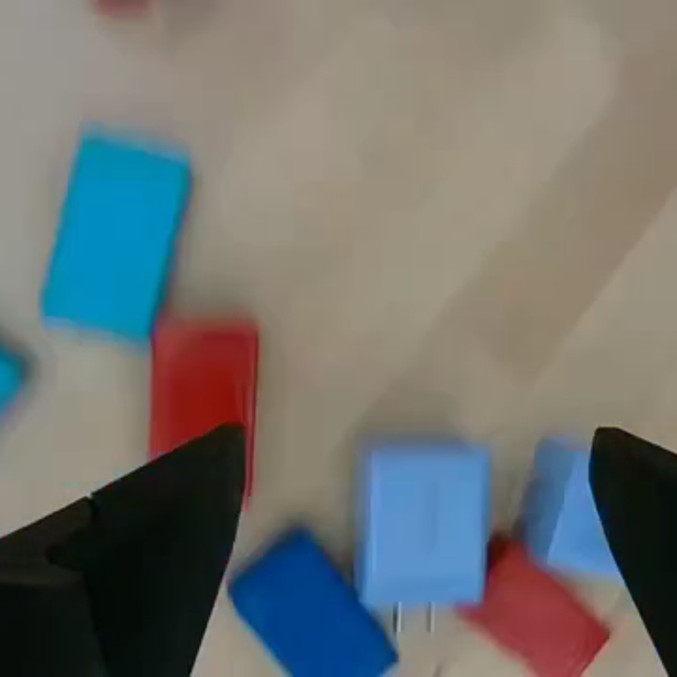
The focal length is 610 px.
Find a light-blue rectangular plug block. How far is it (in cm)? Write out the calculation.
Location: (130, 179)
Opposite edges: (93, 330), (140, 142)
Apparent size = sqrt((140 - 93)^2 + (330 - 142)^2) = 194 px
True size ≈ 6.2 cm
Depth = focal length * true size / apparent size = 610 * 6.2 / 194 = 19.5 cm
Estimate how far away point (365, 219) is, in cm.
23.0
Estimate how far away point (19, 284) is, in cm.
20.5
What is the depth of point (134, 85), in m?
0.209
